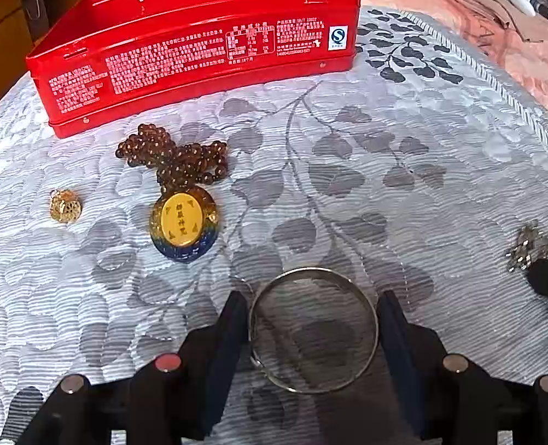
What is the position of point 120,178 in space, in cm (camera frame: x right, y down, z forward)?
(-8.9, -2.5, 18.0)

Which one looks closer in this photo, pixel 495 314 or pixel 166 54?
pixel 495 314

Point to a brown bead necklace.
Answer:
(174, 158)

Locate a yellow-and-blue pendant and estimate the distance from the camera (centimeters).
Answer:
[185, 227], 14.7 centimeters

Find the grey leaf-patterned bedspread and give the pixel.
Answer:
(420,199)

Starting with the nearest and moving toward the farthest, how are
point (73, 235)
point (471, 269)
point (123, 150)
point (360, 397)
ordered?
point (360, 397) → point (471, 269) → point (73, 235) → point (123, 150)

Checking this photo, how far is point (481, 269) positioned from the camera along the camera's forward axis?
132 mm

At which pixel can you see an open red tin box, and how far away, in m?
(202,46), 0.197 m

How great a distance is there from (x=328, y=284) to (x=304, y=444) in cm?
6.5

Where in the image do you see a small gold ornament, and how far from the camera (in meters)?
[65,206], 0.161 meters

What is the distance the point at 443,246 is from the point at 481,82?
20.0 centimetres

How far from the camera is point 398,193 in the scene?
162 mm

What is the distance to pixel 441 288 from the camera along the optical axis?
0.421ft

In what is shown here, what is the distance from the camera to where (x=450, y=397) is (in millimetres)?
63

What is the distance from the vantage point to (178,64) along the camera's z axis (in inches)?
7.92

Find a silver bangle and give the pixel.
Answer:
(368,298)

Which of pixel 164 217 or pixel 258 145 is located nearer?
pixel 164 217

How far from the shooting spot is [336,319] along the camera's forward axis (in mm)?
124

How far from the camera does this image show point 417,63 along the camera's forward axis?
0.843 feet

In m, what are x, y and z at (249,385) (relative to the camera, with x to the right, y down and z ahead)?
(-0.010, 0.058, 0.110)

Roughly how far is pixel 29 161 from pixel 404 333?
25.5 centimetres

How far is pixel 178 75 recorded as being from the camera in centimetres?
20.7
